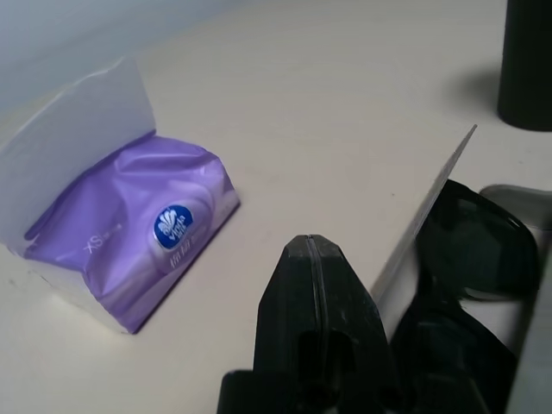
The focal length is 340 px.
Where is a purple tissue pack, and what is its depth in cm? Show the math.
Pixel: (127, 202)
Edge pixels: (30, 119), (192, 261)
Apparent size = sqrt((192 - 30)^2 + (261 - 119)^2) = 215 px
Actual size ≈ 11.3 cm
Depth = focal length * actual size / apparent size = 340 * 11.3 / 215 = 17.9 cm
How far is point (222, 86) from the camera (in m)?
0.462
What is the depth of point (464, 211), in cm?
15.3
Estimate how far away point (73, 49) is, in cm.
112.5
